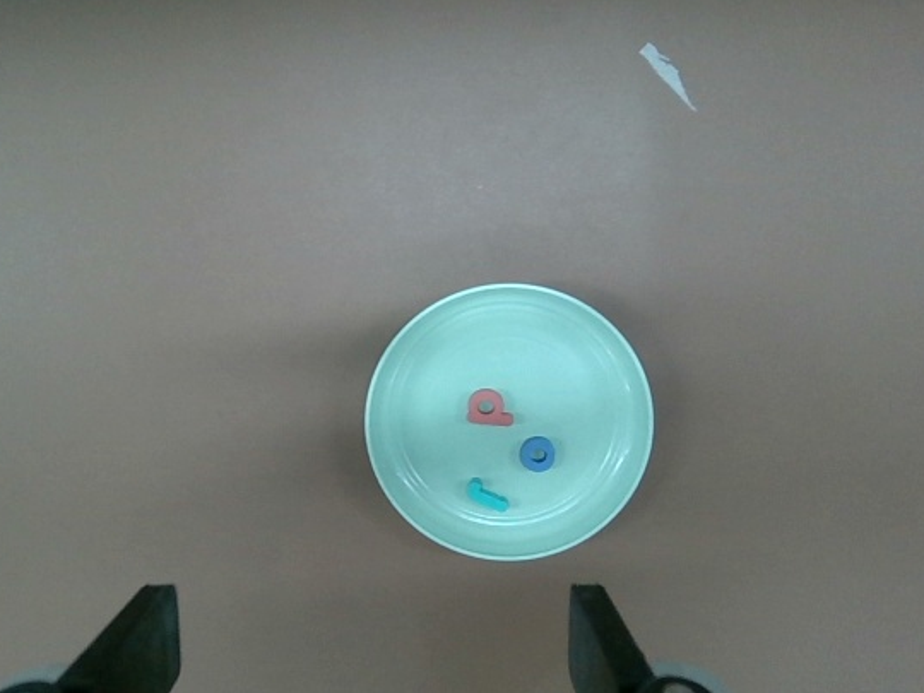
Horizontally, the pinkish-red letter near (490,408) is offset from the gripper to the right.
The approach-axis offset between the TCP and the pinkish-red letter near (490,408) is 0.312 m.
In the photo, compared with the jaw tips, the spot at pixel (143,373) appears higher.
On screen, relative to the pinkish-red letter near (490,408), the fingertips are lower.
